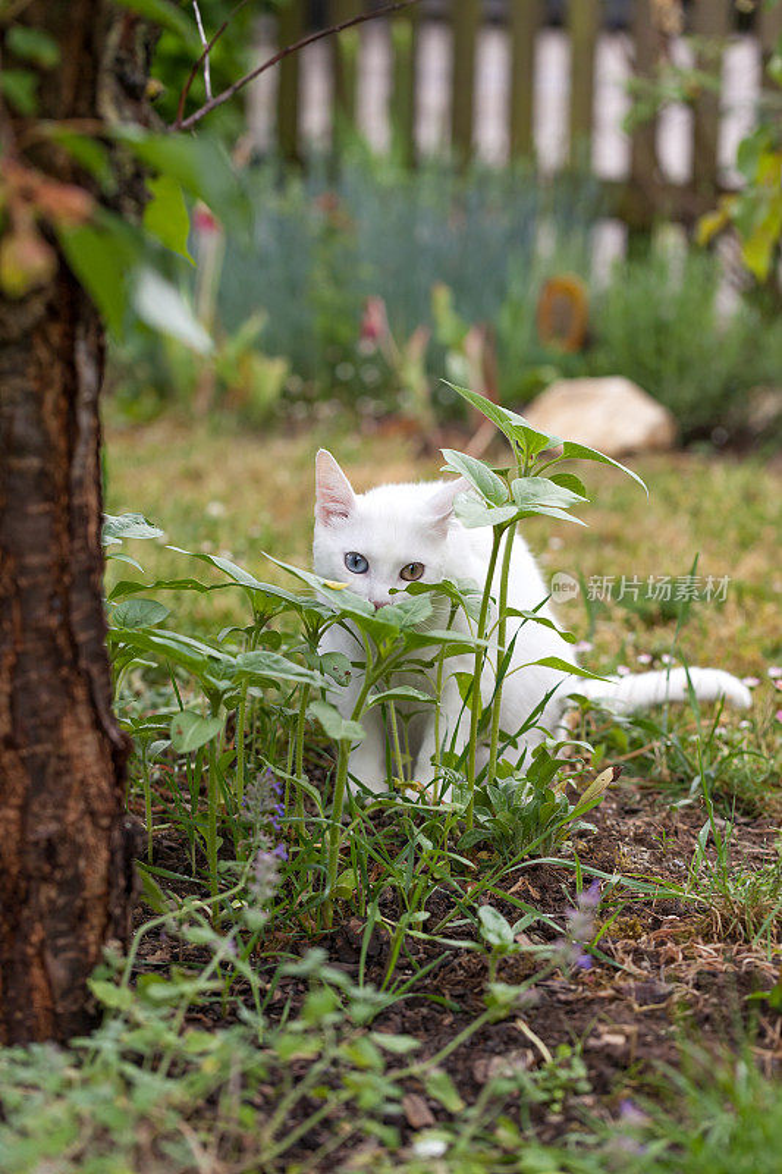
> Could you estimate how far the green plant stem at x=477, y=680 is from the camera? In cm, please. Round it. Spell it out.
one hundred twenty-three centimetres
